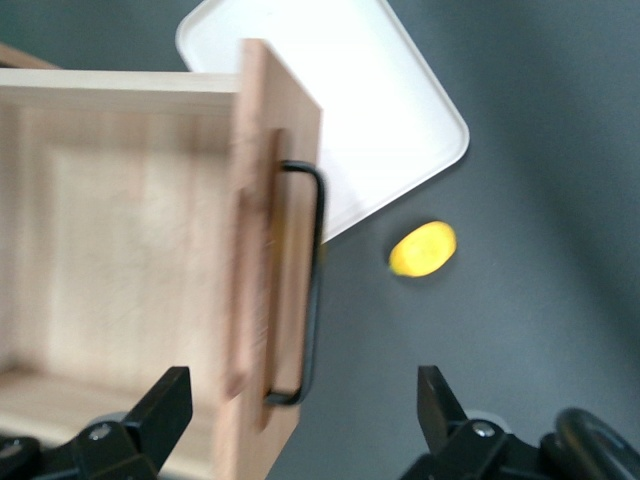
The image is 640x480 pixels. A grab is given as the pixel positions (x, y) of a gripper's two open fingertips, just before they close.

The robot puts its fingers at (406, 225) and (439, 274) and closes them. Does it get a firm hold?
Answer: Yes

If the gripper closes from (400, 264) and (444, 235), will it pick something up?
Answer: No

